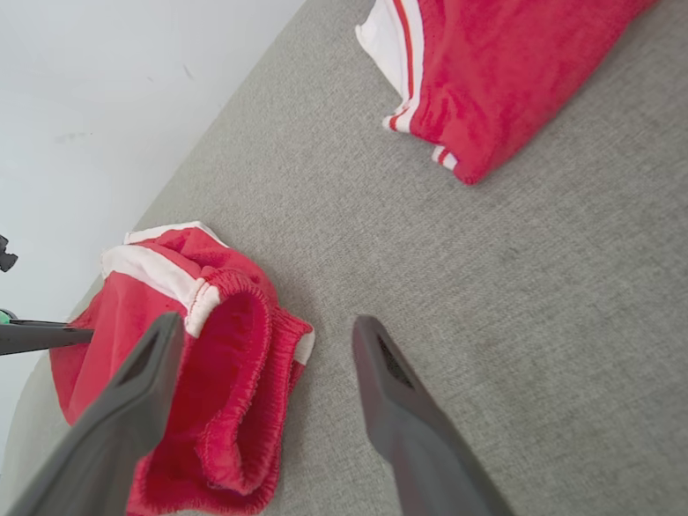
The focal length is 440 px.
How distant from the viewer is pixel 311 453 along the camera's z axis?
17.9 cm

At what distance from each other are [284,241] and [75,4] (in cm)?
40.2

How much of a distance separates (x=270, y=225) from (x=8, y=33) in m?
0.421

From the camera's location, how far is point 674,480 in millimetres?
112

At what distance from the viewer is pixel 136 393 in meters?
0.075

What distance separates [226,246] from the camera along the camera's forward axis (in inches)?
9.83

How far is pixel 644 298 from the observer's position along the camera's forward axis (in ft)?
0.414

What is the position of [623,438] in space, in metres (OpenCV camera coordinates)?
(0.070, 0.046, 0.120)

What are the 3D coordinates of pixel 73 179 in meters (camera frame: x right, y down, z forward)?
(-0.378, -0.111, 0.560)

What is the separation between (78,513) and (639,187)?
0.154 m

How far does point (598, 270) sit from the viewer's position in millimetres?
135

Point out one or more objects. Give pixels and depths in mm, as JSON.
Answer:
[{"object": "waistband", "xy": [239, 372], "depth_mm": 188}, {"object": "folded garment", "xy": [502, 27], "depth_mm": 161}]

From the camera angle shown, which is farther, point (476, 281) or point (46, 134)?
point (46, 134)

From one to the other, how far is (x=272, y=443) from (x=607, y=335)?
0.421ft

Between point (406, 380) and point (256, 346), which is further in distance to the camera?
point (256, 346)

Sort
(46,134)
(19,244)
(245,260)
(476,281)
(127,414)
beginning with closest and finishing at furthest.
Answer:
1. (127,414)
2. (476,281)
3. (245,260)
4. (46,134)
5. (19,244)

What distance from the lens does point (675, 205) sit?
12.8 cm

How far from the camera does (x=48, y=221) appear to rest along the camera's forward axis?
0.597 metres
